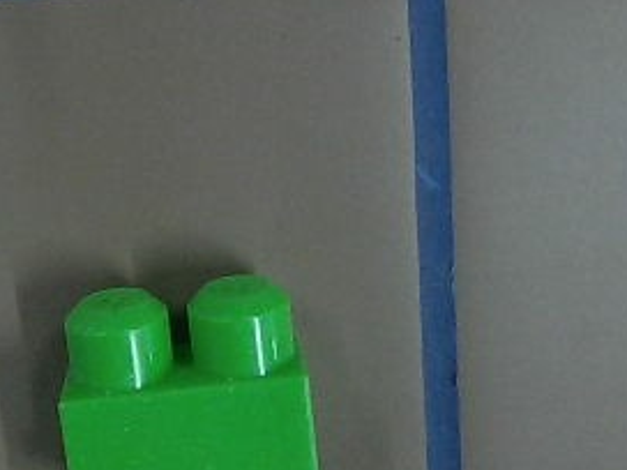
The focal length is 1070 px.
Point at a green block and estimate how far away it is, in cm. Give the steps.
Position in the image: (192, 434)
Opposite edges: (60, 417), (310, 390)
Span in pixels = √((310 − 60)² + (417 − 390)²) = 251 px
Real span ≈ 6.2 cm
Distance from the camera = focal length × real span ÷ span in pixels = 1070 × 6.2 ÷ 251 = 26.4 cm
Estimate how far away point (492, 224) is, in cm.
29.0
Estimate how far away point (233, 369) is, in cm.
26.6
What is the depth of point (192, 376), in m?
0.27
